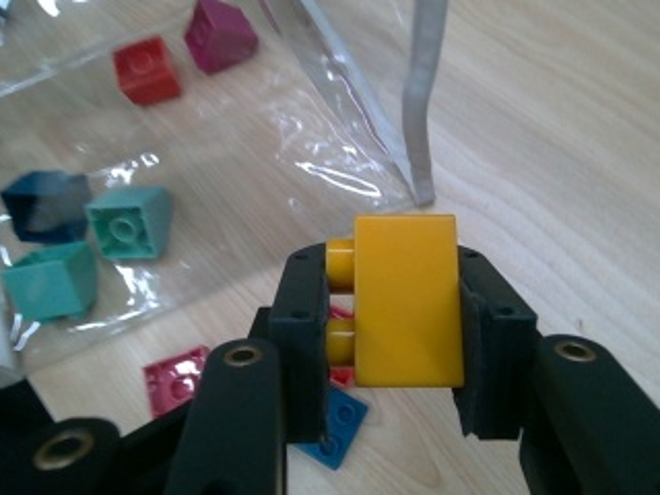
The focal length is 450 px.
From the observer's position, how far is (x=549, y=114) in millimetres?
254

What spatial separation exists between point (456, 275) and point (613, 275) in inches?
6.91

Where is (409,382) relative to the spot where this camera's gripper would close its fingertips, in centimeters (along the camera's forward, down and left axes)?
(-2.6, 2.0, -0.3)

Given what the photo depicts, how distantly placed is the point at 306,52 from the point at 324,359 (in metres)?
0.256

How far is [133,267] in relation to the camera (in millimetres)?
253

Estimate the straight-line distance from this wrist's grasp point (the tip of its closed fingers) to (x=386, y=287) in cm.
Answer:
2.2

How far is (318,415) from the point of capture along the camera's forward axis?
78 mm

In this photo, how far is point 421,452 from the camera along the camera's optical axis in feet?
0.668

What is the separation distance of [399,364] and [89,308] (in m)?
0.215

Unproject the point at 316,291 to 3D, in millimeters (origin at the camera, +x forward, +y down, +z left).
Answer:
(84, 8, 2)

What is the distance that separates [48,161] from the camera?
0.934ft

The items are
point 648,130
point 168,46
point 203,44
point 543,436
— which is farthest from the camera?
point 168,46

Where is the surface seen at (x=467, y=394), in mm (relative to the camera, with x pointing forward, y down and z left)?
(83, 28, -26)

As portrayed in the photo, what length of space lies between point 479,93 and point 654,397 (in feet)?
0.602

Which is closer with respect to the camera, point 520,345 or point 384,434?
point 520,345

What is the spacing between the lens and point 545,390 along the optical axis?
0.065 m

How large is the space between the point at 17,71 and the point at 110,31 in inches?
2.70

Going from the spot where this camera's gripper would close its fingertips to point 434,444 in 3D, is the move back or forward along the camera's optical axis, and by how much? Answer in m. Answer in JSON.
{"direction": "forward", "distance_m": 0.092}

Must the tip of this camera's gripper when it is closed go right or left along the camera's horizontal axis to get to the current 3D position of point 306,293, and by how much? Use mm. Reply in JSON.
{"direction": "left", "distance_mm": 17}

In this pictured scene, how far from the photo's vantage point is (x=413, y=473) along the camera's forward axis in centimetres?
20.1

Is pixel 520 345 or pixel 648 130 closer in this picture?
pixel 520 345

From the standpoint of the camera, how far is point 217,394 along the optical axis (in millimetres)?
62

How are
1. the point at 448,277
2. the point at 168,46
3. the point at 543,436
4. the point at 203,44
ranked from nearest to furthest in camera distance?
1. the point at 543,436
2. the point at 448,277
3. the point at 203,44
4. the point at 168,46

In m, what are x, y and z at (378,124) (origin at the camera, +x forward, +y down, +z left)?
(0.265, -0.073, -0.029)

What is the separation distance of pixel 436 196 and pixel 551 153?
0.070 meters

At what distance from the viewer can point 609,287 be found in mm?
218

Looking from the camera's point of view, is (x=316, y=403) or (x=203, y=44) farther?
(x=203, y=44)
